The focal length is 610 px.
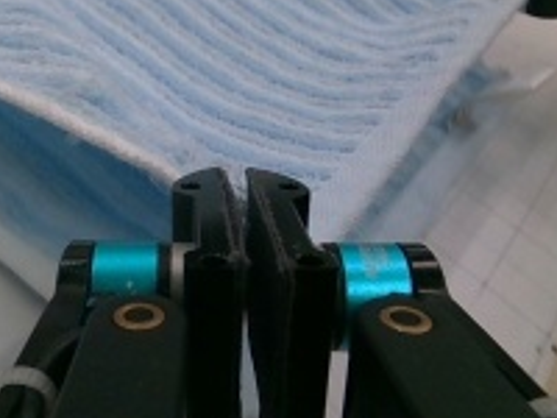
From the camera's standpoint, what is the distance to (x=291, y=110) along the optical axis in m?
0.228

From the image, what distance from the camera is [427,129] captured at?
0.268m

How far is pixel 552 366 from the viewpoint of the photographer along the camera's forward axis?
0.203 metres

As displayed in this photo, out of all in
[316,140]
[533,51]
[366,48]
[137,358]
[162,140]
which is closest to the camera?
[137,358]

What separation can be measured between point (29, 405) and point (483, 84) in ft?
0.964

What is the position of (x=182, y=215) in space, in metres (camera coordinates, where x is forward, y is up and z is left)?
(0.100, -0.001, 0.016)

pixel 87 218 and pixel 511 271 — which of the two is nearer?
pixel 87 218

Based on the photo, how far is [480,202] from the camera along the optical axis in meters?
0.248

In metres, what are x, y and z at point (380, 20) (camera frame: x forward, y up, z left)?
(0.298, 0.090, -0.047)

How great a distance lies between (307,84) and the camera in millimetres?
244

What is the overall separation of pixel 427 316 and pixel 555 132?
26.8cm

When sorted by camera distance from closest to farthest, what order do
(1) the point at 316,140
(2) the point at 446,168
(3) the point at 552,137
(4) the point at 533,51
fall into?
1. (1) the point at 316,140
2. (2) the point at 446,168
3. (3) the point at 552,137
4. (4) the point at 533,51

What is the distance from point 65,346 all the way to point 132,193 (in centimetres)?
9.9

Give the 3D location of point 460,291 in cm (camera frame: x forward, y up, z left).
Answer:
(20.8, -2.6, -5.7)

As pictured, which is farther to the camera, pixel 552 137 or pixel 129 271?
pixel 552 137

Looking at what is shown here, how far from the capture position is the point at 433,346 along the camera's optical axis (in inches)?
2.79

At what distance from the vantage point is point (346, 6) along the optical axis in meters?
0.297

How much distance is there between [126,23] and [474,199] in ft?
0.493

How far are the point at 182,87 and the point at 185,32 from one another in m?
0.035

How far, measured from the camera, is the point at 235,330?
82 millimetres

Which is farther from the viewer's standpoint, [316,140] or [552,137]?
[552,137]

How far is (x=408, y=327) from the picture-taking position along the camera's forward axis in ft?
0.246

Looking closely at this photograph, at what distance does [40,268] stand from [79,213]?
0.86 inches
